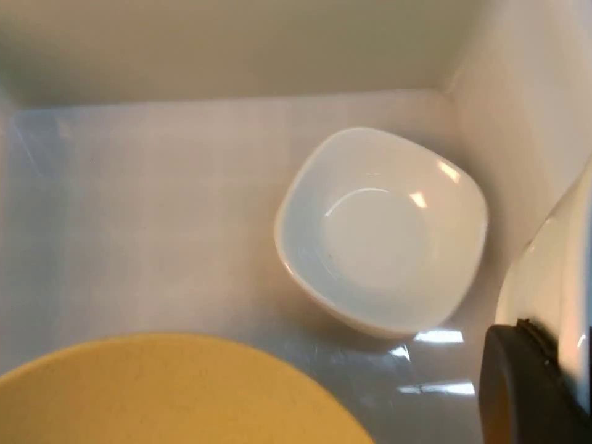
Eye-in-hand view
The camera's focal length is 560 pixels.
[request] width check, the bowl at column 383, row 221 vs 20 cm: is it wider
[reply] No.
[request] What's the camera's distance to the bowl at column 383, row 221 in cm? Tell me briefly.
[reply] I'd say 37.2 cm.
